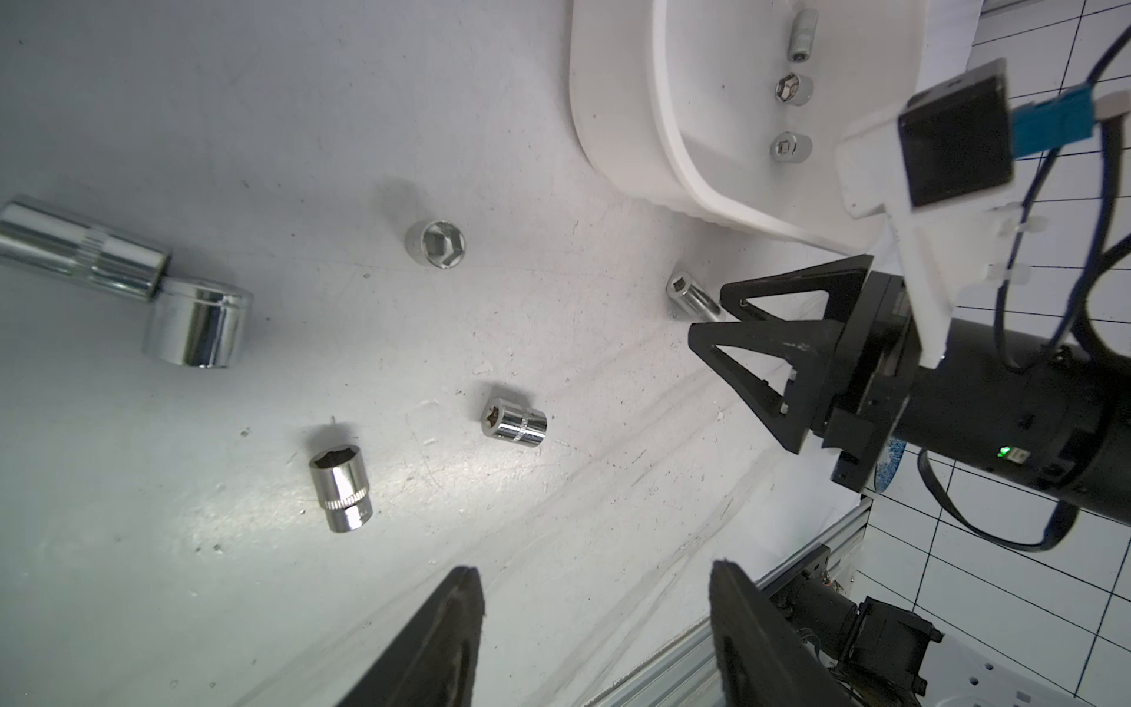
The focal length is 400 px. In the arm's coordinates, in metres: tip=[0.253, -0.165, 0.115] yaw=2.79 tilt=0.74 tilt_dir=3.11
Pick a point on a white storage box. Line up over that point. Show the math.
White storage box: at (611, 123)
Going straight down, the gripper lands at: (427, 432)
Offset right in the picture ~ 0.066 m
Offset up in the picture ~ 0.114 m
Picture right, in the arm's axes = (cos(yaw), sin(yaw)) = (cos(2.79), sin(2.79)) = (-0.939, 0.344)
Picture up, in the arm's axes = (-sin(yaw), cos(yaw)) = (-0.344, -0.939)
Move = offset right * picture right + offset up * picture up = 0.066 * (-0.939, 0.344) + 0.114 * (-0.344, -0.939) = (-0.101, -0.084) m
New position = tip + move = (0.253, -0.165) + (-0.101, -0.084) = (0.152, -0.249) m
Distance to move = sqrt((-0.101)**2 + (-0.084)**2) = 0.131 m
Lined up before moving (within 0.02 m)? 0.131 >= 0.02, so no
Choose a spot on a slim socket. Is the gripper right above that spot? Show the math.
Slim socket: at (688, 297)
Going straight down, the gripper lands at: (427, 432)
Offset right in the picture ~ 0.158 m
Offset up in the picture ~ 0.042 m
Picture right, in the arm's axes = (cos(yaw), sin(yaw)) = (cos(2.79), sin(2.79)) = (-0.939, 0.344)
Picture up, in the arm's axes = (-sin(yaw), cos(yaw)) = (-0.344, -0.939)
Move = offset right * picture right + offset up * picture up = 0.158 * (-0.939, 0.344) + 0.042 * (-0.344, -0.939) = (-0.163, 0.015) m
New position = tip + move = (0.253, -0.165) + (-0.163, 0.015) = (0.090, -0.150) m
Distance to move = sqrt((-0.163)**2 + 0.015**2) = 0.164 m
Lined up (within 0.02 m)? 0.164 >= 0.02, so no
